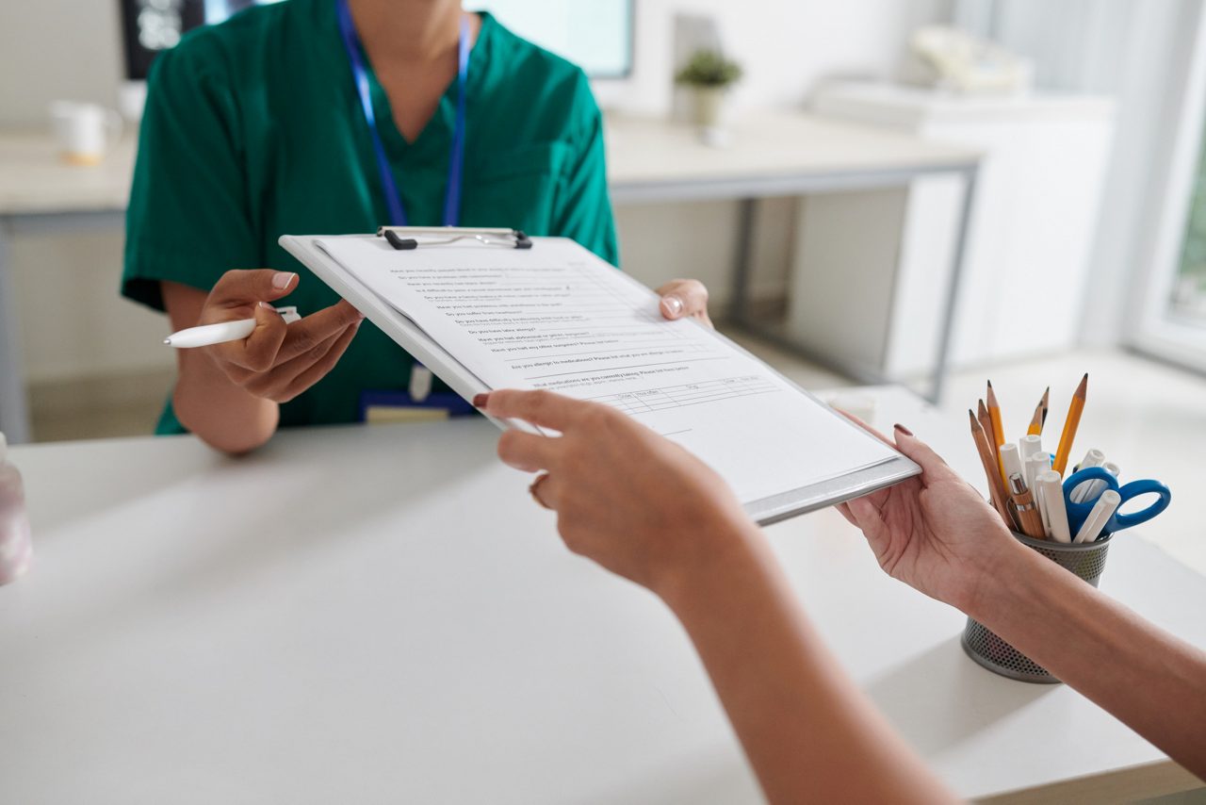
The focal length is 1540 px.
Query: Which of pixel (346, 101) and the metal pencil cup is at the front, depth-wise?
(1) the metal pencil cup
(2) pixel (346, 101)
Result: 1
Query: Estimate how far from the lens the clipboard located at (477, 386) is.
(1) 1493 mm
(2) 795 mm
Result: 2
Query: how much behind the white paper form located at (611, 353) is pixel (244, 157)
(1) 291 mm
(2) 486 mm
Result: 1
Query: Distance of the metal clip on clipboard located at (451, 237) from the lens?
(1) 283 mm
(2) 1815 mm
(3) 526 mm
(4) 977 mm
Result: 4
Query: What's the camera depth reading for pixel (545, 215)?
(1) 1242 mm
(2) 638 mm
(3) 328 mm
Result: 1
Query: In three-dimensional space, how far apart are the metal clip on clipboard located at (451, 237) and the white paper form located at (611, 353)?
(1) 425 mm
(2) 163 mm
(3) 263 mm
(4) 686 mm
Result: 2
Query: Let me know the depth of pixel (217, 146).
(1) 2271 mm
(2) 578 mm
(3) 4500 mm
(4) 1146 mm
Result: 4
